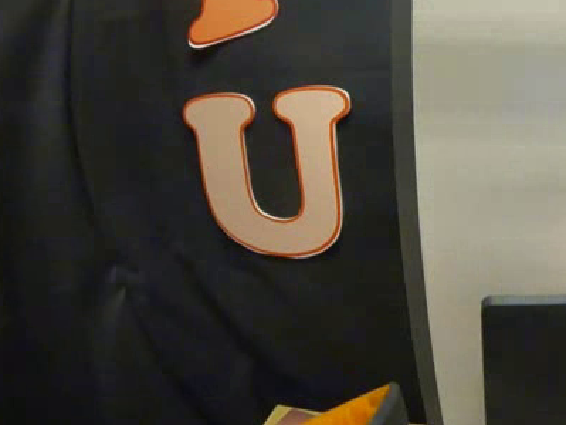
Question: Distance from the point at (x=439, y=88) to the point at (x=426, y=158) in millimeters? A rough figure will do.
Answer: About 30 mm, straight-line.

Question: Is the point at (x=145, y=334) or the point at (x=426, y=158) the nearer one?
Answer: Closer: the point at (x=426, y=158)

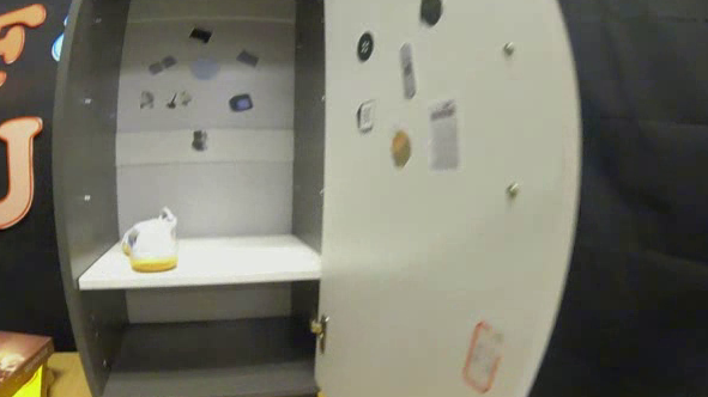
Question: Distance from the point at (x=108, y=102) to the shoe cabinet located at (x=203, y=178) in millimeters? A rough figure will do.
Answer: About 249 mm, straight-line.

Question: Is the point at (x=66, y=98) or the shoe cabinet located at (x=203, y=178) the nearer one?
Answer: Closer: the point at (x=66, y=98)

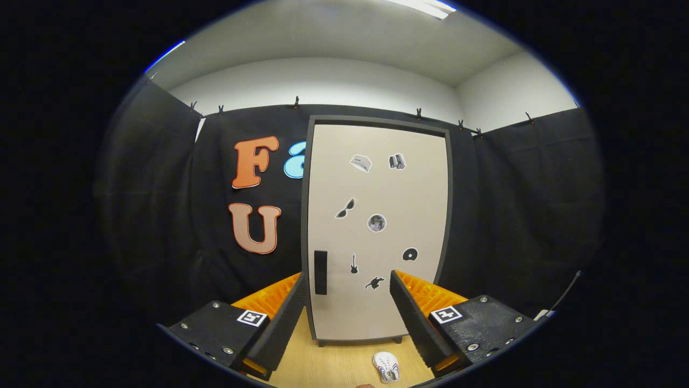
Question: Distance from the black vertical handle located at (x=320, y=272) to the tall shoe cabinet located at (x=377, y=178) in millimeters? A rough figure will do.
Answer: About 275 mm, straight-line.

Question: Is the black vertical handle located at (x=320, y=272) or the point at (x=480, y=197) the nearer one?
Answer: Closer: the black vertical handle located at (x=320, y=272)

